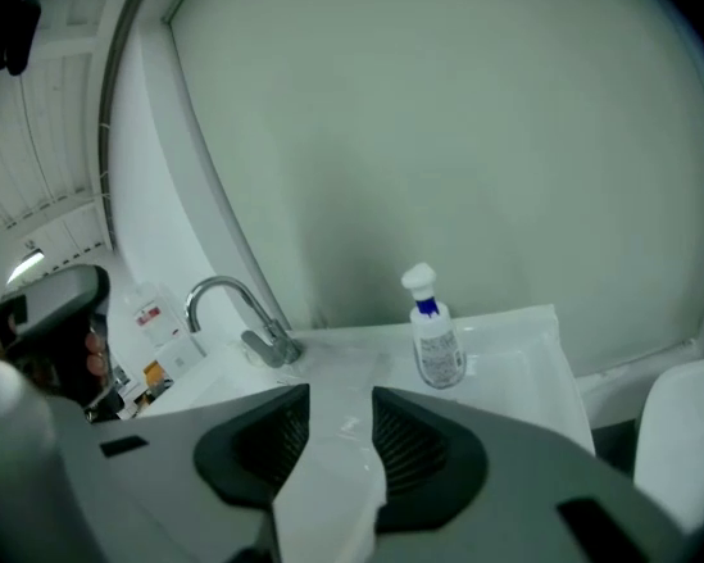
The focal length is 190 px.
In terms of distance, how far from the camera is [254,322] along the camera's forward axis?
61.5cm

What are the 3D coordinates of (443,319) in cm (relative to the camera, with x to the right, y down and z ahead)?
(10.3, 4.3, 20.4)

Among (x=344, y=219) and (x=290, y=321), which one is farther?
(x=290, y=321)

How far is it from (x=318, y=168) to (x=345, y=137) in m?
0.093

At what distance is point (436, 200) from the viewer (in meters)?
0.345

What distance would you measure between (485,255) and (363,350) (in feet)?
1.014

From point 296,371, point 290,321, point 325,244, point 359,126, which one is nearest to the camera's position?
point 359,126

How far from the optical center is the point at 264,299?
67.2 cm

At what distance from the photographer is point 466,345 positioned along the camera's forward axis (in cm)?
25.2

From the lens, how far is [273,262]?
611mm

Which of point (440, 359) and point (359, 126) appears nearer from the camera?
point (440, 359)

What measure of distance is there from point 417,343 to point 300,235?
42.1 cm

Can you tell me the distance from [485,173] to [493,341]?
0.288 meters

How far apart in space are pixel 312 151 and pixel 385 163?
0.176 m

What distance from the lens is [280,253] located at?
58.0 cm

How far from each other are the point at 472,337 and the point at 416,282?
13.8 centimetres

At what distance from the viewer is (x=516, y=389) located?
7.15 inches

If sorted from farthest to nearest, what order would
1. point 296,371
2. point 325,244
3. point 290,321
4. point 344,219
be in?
point 290,321 > point 325,244 > point 344,219 > point 296,371

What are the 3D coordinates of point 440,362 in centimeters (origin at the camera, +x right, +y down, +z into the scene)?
(10.7, 9.6, 21.0)

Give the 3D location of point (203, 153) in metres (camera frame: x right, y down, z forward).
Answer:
(-0.531, -0.470, 0.527)

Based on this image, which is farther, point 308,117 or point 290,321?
point 290,321

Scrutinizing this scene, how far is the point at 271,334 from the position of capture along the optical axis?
0.392 meters

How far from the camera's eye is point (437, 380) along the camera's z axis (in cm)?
22.1
